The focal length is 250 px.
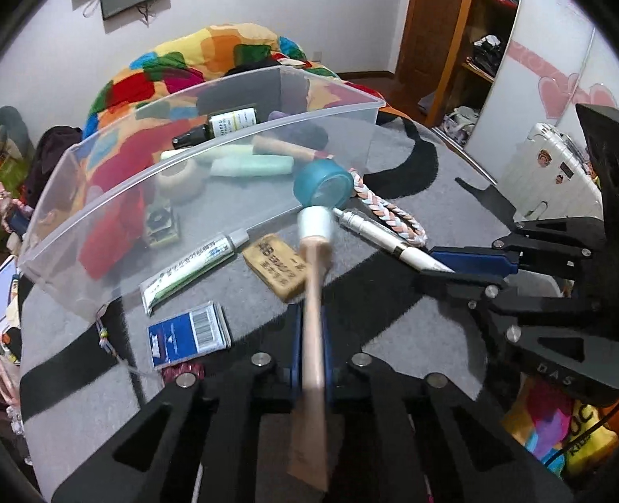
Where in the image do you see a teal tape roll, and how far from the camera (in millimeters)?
(324,184), 147 millimeters

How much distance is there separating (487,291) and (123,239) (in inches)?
7.54

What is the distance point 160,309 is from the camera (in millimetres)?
130

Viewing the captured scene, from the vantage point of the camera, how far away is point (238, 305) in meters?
0.134

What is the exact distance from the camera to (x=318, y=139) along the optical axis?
139mm

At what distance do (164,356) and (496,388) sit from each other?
0.622 feet

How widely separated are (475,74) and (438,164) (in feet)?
4.715

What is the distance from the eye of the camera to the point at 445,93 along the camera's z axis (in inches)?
40.59

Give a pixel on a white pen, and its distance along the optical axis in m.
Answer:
[388,240], 0.150 m

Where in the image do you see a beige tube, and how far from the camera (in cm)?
[315,312], 10.6 cm

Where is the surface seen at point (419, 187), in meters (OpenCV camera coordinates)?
(0.099, -0.058, 0.201)

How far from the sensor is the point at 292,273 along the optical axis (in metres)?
0.134

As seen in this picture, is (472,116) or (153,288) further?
(472,116)

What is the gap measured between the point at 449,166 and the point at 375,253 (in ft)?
0.530

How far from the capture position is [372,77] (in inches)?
75.47

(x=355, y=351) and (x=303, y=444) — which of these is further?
(x=355, y=351)

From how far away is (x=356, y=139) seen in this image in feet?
0.518

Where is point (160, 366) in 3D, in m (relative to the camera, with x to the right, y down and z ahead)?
(-0.079, 0.061, 0.103)

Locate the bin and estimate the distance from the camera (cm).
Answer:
(216, 180), 12.1 cm

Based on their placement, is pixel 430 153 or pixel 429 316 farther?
pixel 430 153

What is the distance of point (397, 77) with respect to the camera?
1.831m
